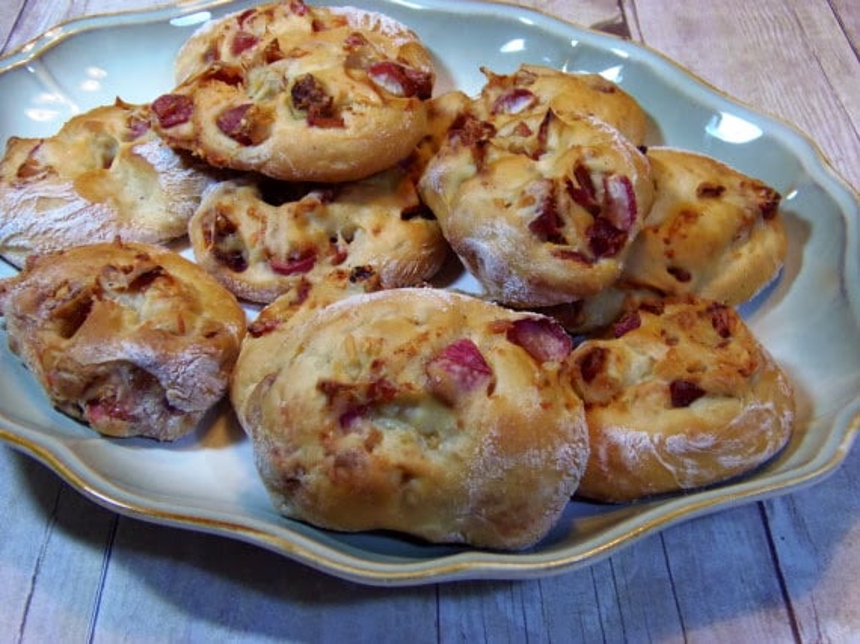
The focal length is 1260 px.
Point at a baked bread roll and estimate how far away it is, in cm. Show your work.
Pixel: (415, 418)
Opposite edges: (231, 391), (587, 445)
Size in the image = √((587 - 231)² + (445 - 391)²) = 360 px
Physical size ≈ 10.0 cm
Depth = focal length · physical size / size in the image = 1260 · 10.0 / 360 = 35.0 cm
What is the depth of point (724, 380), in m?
0.373
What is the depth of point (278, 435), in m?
0.352
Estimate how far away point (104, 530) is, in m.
0.393
